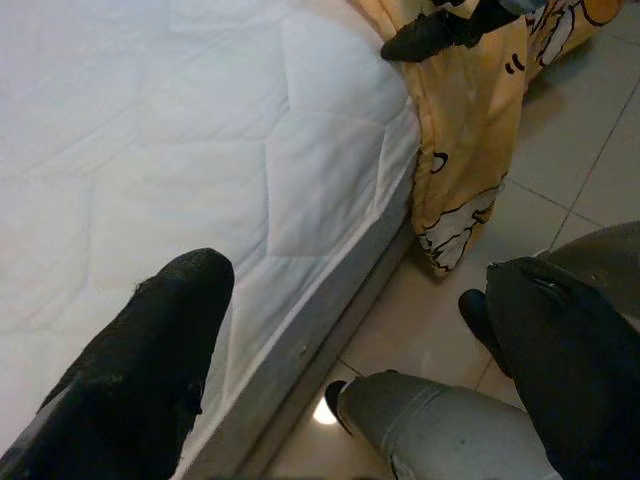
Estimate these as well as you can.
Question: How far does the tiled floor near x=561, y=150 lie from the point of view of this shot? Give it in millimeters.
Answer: 956 mm

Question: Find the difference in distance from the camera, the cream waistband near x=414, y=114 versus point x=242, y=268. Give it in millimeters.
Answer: The camera can't see the cream waistband from here.

